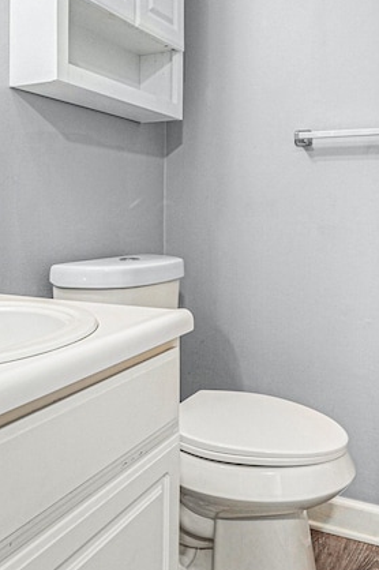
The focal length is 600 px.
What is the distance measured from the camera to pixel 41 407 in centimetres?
77

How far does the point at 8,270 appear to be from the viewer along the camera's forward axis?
1.46 m

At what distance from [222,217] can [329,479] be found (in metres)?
0.95

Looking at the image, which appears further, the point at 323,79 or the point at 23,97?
the point at 323,79

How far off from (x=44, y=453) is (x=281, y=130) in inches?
54.4

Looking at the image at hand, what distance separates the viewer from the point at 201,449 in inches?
53.8

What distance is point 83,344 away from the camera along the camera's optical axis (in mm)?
850

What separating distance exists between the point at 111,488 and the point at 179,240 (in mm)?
1245

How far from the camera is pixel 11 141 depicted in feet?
4.69

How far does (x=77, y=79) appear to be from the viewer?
4.62 feet

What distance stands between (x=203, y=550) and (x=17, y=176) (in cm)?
103

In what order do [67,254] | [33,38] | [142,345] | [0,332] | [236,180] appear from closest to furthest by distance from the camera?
[142,345] → [0,332] → [33,38] → [67,254] → [236,180]

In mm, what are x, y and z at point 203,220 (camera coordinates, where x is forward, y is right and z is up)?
(2022, 50, 225)

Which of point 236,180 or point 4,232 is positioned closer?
point 4,232

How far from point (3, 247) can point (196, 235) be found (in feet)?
2.51

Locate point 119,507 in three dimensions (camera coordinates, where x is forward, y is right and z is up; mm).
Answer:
(936, -104, -332)

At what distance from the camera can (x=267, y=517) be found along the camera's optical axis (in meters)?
1.36

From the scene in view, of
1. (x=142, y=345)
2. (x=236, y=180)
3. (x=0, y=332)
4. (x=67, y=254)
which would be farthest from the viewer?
(x=236, y=180)

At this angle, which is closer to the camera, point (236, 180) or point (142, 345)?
point (142, 345)

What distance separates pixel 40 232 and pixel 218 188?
68cm

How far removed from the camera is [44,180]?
155cm

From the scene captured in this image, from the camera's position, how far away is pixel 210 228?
201 centimetres

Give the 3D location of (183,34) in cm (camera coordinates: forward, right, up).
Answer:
(186, -2, 80)
